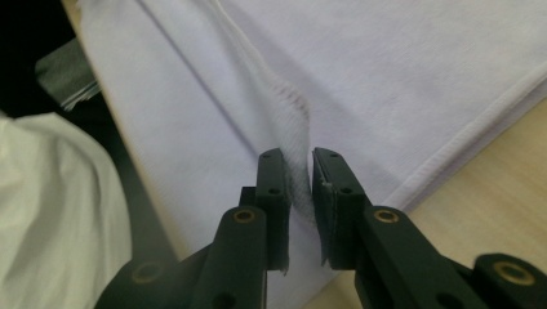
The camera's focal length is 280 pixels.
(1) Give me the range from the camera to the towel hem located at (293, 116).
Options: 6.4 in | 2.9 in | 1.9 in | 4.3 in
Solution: 4.3 in
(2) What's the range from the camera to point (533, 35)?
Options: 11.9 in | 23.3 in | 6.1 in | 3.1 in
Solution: 6.1 in
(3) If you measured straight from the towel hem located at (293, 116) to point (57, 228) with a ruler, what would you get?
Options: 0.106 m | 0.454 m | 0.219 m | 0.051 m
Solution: 0.219 m
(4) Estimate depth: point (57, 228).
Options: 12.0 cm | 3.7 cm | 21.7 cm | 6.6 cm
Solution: 21.7 cm
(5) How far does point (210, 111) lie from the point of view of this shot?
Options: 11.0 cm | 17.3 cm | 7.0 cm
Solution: 17.3 cm
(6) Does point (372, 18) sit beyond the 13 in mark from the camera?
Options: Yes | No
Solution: No
